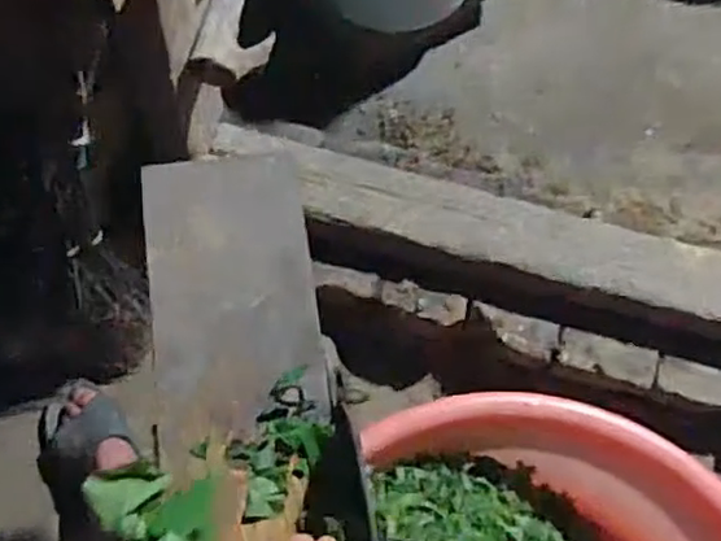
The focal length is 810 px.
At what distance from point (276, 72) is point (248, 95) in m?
0.054

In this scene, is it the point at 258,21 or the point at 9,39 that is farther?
the point at 258,21

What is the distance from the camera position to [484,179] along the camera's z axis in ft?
3.846

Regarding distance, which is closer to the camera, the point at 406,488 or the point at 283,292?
the point at 283,292

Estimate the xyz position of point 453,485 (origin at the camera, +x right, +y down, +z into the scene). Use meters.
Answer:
(0.103, 0.248, 0.935)

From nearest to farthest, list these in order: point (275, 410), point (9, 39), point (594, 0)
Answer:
point (275, 410) → point (9, 39) → point (594, 0)

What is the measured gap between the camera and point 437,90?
1338 mm

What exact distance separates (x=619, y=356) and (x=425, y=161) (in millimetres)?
397

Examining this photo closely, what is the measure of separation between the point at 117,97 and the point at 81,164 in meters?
0.084

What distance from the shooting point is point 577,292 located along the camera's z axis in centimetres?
105.0

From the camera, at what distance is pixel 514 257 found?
1.067 meters

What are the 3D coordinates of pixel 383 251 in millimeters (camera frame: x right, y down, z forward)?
(26, -24, 1052)

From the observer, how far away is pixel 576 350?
1.058m

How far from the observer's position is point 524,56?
1.399m

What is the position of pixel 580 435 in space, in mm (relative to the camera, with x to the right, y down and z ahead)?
(244, 187, 935)

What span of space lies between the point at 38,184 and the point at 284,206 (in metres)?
0.333

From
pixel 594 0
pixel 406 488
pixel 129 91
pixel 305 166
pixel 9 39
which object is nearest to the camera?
pixel 9 39

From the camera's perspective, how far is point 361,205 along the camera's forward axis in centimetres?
105.7

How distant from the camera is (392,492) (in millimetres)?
915

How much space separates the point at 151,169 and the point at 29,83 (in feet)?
0.660

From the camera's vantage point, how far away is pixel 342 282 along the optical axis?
106.0 centimetres

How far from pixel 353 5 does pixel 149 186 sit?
62.2 cm
